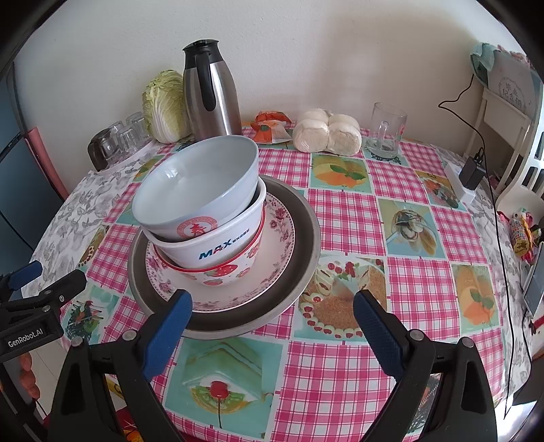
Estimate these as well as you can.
From the floral plate located at (x=279, y=224) to the strawberry bowl located at (x=228, y=272) it is 0.101 meters.
Measured from the camera, the farther of the snack packet located at (x=272, y=128) and the steel thermos jug located at (x=211, y=92) is the snack packet.
Seen from the camera, the floral plate located at (x=279, y=224) lies at a depth of 0.253 meters.
Seen from the camera, the tilted pale blue bowl located at (x=201, y=184) lies at a depth of 0.186 meters.
The z-distance from the camera to the cabbage located at (x=163, y=105) is 0.401 meters.
Compared with the grey metal plate located at (x=303, y=238), the point at (x=208, y=78) is farther from the lens by 0.080 meters.
